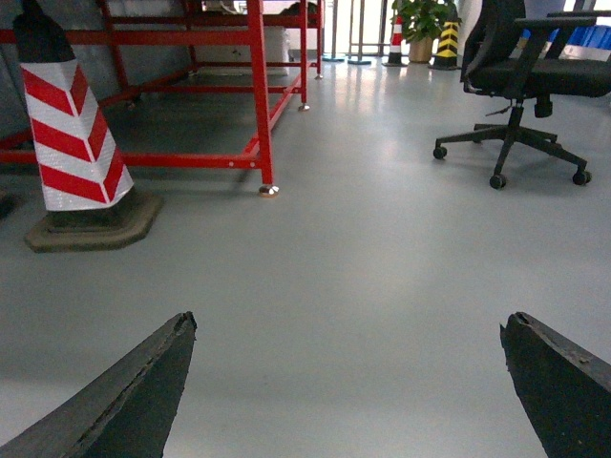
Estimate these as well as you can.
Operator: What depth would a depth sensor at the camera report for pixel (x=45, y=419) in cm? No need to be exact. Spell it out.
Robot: Seven centimetres
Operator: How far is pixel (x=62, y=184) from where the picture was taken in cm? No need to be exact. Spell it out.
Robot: One hundred fifteen centimetres
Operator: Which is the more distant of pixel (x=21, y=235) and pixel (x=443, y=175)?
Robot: Pixel (x=443, y=175)
